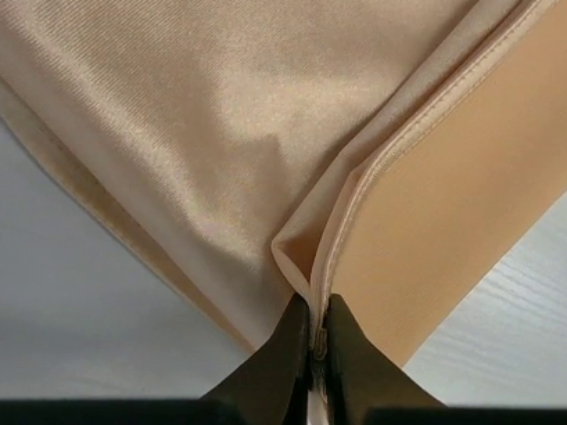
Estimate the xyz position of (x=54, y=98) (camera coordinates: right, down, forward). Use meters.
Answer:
(-0.053, -0.026, 0.132)

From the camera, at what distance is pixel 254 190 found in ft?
0.519

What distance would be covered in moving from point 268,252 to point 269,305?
16 millimetres

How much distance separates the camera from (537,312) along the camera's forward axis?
0.227 meters

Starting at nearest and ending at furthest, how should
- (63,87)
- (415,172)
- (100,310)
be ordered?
1. (63,87)
2. (100,310)
3. (415,172)

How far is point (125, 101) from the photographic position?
0.138m

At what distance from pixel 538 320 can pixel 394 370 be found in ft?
0.548

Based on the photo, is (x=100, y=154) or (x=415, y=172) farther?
(x=415, y=172)

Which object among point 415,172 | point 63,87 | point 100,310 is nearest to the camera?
point 63,87

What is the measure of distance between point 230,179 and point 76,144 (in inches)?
1.58

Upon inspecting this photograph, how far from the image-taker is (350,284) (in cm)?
17.2

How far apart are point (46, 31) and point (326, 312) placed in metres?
0.090

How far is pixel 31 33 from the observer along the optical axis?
12.6 centimetres

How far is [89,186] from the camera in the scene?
0.472 ft

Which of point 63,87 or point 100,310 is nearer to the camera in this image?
point 63,87

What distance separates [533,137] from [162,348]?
14.7 centimetres

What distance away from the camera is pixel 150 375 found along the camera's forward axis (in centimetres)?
16.3

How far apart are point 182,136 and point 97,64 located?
26mm

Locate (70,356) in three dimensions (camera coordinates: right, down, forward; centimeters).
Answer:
(-5.9, 4.0, 15.3)

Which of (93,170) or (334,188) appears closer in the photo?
(93,170)

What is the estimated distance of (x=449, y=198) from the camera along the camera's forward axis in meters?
0.184

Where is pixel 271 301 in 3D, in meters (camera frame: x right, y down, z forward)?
(-0.004, 0.027, 0.164)

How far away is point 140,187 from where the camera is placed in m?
0.143
